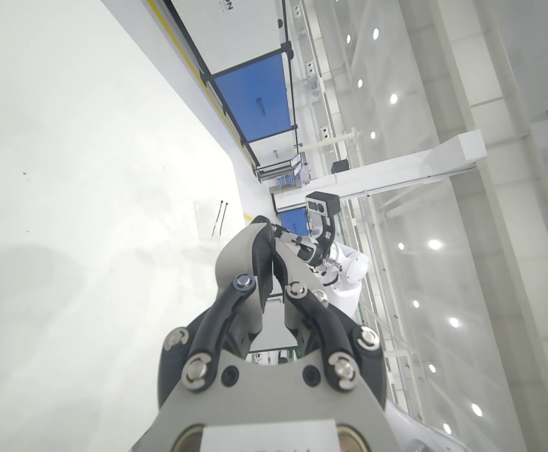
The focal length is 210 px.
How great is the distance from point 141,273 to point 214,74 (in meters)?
2.627

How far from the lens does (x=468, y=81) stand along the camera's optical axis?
2.282m

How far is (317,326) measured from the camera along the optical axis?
75 mm

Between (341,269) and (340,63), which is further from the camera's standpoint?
(340,63)

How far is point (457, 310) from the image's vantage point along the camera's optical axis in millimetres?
2942

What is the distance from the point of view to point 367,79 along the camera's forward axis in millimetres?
3741

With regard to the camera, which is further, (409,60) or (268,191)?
(268,191)

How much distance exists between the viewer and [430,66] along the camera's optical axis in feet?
8.782

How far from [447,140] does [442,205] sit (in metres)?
0.946

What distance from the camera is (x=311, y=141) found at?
423.0 cm

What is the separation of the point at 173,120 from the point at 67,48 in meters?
0.200

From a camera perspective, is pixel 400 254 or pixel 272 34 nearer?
pixel 272 34

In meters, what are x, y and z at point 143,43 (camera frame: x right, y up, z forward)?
(-0.895, 1.369, 1.314)

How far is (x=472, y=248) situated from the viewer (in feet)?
8.802

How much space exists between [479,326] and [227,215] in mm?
3896

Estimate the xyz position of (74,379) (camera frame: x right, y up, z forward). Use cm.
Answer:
(-17.2, -12.2, 16.2)

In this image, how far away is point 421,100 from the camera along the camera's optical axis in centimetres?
285.7

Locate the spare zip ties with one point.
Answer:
[224, 210]
